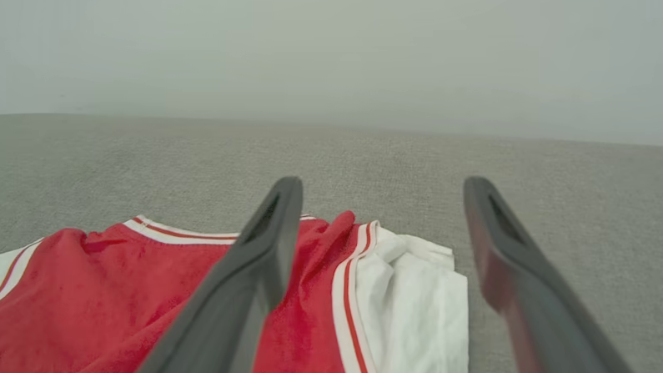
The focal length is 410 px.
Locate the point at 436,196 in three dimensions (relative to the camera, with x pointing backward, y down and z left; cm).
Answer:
(-34.5, 0.8, -9.0)

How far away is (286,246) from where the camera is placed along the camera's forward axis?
0.093 meters

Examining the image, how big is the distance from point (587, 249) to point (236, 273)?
0.950 feet

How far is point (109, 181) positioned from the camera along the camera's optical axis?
419 mm

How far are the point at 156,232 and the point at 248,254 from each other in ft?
0.938

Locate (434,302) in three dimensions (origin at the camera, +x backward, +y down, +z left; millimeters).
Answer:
(-241, 69, -61)

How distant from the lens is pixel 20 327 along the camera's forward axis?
27.5cm

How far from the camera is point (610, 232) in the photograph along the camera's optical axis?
292 mm

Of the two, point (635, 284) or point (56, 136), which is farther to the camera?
point (56, 136)

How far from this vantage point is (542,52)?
19.94 inches

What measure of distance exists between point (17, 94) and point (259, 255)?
100.5 centimetres

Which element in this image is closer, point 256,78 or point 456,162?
point 456,162

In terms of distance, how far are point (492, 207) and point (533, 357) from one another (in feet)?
0.122

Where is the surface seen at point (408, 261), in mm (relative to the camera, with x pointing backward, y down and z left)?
(-268, 49, -51)

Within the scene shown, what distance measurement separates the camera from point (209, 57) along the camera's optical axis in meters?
0.667

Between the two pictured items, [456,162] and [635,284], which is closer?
[635,284]

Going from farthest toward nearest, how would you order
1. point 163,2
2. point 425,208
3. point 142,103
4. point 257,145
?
point 142,103 > point 163,2 > point 257,145 > point 425,208

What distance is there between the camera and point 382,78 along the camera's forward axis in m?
0.596

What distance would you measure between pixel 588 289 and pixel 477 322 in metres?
0.082

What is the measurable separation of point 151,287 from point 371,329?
0.157m

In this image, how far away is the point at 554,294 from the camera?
0.237 feet

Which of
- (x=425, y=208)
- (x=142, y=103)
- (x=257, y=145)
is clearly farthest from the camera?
(x=142, y=103)

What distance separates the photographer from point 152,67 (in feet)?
2.337
